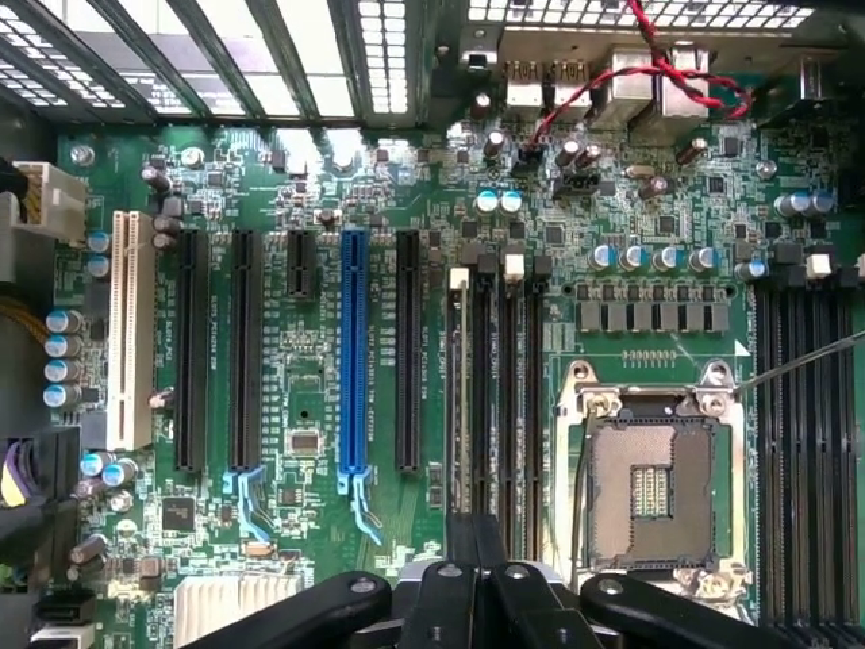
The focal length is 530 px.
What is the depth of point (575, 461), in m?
0.207
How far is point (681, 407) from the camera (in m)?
0.210
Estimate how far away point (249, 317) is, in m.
0.199
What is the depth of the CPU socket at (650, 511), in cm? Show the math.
Real size ≈ 5.8 cm
Edge pixels: (650, 419), (650, 568)
Size in the image = 568 − 419 = 149 px
Depth = focal length × real size / size in the image = 530 × 5.8 / 149 = 20.6 cm
